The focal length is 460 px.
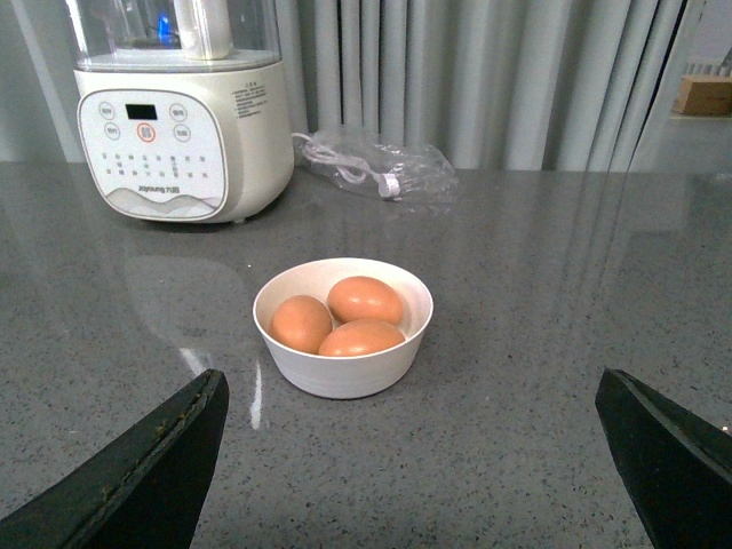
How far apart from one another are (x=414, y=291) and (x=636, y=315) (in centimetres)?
19.6

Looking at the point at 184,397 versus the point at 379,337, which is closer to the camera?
the point at 184,397

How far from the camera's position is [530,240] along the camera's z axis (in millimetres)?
494

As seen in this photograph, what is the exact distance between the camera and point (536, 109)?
0.68 metres

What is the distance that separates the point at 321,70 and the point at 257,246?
32.5cm

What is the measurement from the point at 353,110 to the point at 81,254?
1.374 feet

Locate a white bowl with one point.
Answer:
(344, 371)

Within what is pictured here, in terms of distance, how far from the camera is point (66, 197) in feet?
1.99

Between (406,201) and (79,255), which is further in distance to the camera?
(406,201)

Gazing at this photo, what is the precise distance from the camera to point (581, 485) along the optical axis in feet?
0.78

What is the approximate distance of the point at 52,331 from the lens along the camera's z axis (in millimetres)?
352

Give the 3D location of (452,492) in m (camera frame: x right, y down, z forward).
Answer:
(0.044, 0.111, 0.236)

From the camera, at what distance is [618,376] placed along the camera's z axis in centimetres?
9.5

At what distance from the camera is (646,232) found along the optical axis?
1.688 feet

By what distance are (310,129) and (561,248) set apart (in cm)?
43.2

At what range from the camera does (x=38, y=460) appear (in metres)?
0.25

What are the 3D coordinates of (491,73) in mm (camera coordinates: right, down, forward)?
(180, -300, 657)

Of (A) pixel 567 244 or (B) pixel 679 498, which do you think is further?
(A) pixel 567 244
